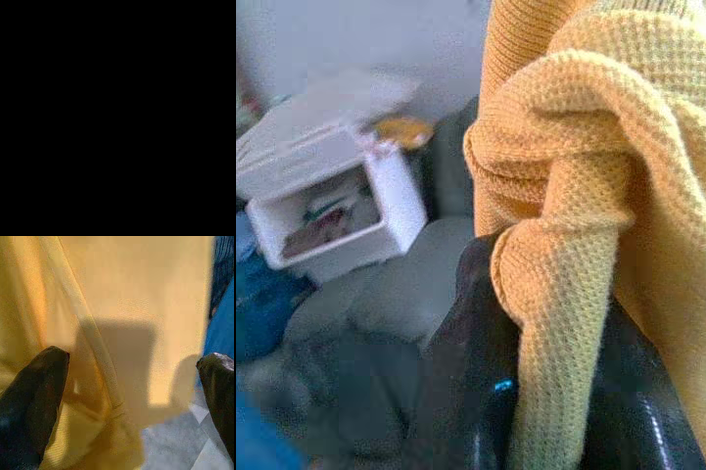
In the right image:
> The surface at (x=355, y=224) to the surface at (x=318, y=369), how far in mm? Answer in JSON.
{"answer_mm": 377}
> Give the depth of the cloth seen at (x=623, y=197) relative to the camera. (Unit: mm) Answer in JSON.
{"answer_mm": 58}
> Estimate how far from the lens the surface at (x=487, y=162) is. (Unit: mm) Answer in JSON.
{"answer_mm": 77}
> Has the surface at (x=318, y=369) got more than 3000 millimetres of space between it and the camera? Answer in JSON.
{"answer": false}
> What depth would a depth sensor at the camera report for the surface at (x=282, y=387) in mm? Answer in JSON.
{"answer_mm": 1014}
> Is it the surface at (x=526, y=123) or the surface at (x=289, y=246) that's farther from the camera? Answer in JSON.
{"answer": "surface at (x=289, y=246)"}
